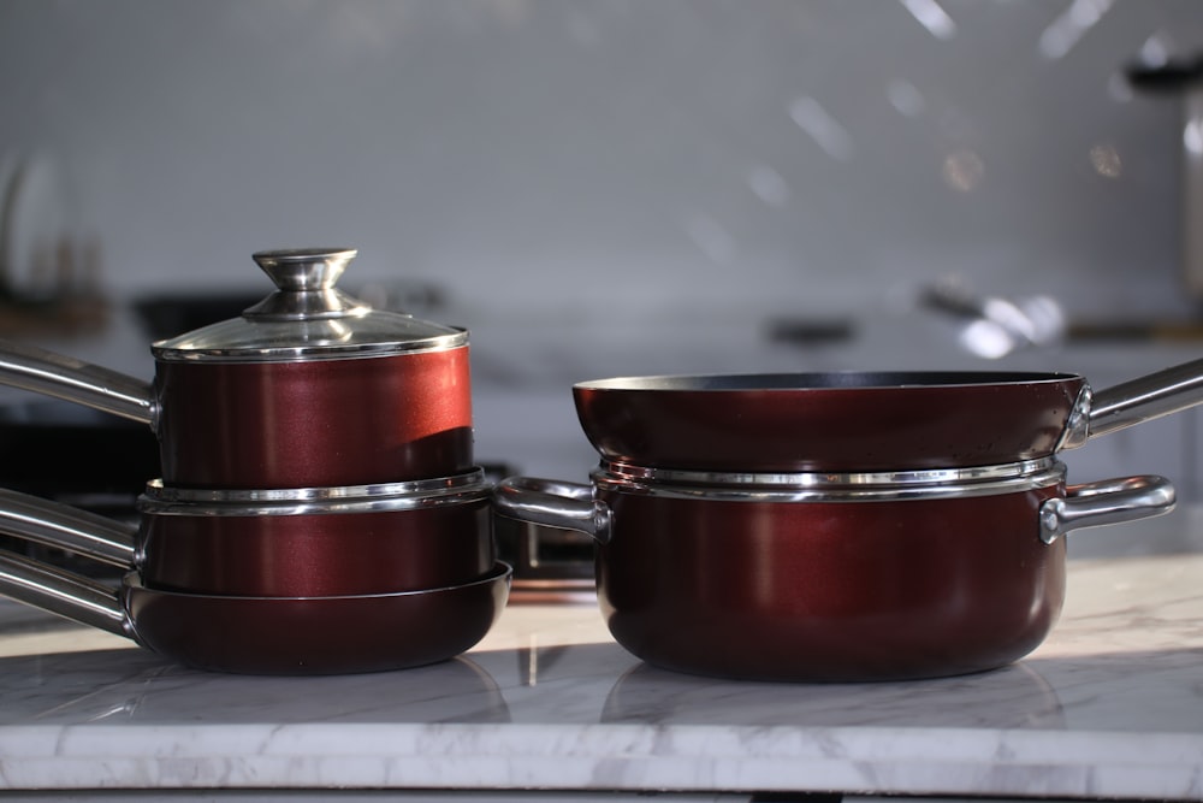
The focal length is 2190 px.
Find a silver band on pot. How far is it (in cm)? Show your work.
Pixel: (830, 483)
Edge pixels: (596, 483), (1061, 479)
Apparent size = √((1061 − 596)² + (483 − 479)²) = 465 px
True size ≈ 23.4 cm
Depth = focal length × true size ÷ apparent size = 2190 × 23.4 ÷ 465 = 110.2 cm
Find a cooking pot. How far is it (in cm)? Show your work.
Pixel: (831, 564)
Edge pixels: (499, 511), (1173, 501)
Apparent size = √((1173 − 499)² + (511 − 501)²) = 674 px
True size ≈ 34.0 cm
Depth = focal length × true size ÷ apparent size = 2190 × 34.0 ÷ 674 = 110.5 cm
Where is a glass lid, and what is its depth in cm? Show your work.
Pixel: (307, 320)
Edge pixels: (150, 347), (463, 330)
Apparent size = √((463 − 150)² + (347 − 330)²) = 313 px
True size ≈ 16.9 cm
Depth = focal length × true size ÷ apparent size = 2190 × 16.9 ÷ 313 = 118.2 cm
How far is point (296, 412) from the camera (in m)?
1.157
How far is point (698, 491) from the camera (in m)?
1.114
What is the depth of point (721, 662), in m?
1.118
